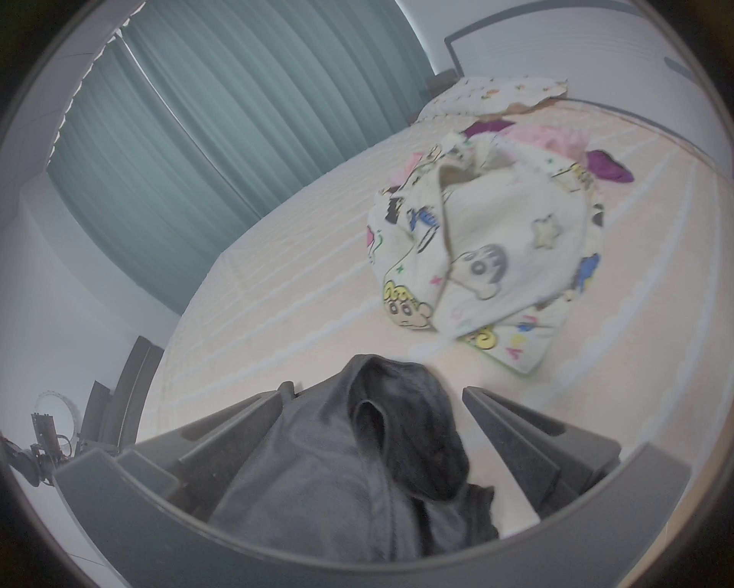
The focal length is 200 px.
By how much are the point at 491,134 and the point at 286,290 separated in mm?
355

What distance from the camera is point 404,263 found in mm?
157

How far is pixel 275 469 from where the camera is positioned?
0.124 meters

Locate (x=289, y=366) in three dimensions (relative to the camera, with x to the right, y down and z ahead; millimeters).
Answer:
(-92, 86, 222)

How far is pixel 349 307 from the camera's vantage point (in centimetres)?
23.5

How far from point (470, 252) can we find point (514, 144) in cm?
10.5

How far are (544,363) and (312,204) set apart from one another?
2.401 ft

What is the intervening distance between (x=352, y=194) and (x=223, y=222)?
144.1 centimetres

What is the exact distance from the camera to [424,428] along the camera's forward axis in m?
0.109

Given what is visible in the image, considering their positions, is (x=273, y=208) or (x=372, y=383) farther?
(x=273, y=208)

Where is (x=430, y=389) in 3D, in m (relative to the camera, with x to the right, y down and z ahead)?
(0.043, 0.064, 0.122)

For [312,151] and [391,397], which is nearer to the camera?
[391,397]

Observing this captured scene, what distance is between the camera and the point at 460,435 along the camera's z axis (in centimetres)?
10.8

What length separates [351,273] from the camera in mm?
277

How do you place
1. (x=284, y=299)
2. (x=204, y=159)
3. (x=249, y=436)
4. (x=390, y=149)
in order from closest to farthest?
(x=249, y=436) → (x=284, y=299) → (x=390, y=149) → (x=204, y=159)

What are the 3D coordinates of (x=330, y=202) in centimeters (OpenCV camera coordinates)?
(-10.7, -27.5, 55.5)

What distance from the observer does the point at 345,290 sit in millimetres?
260

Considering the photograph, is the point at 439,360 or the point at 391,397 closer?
the point at 391,397

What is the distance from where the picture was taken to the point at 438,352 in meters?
0.154

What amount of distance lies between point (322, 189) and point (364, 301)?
2.282 ft

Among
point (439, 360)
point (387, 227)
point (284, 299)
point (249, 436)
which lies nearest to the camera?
point (249, 436)

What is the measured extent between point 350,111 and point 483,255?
5.103ft

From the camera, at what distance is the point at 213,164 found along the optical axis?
40.79 inches
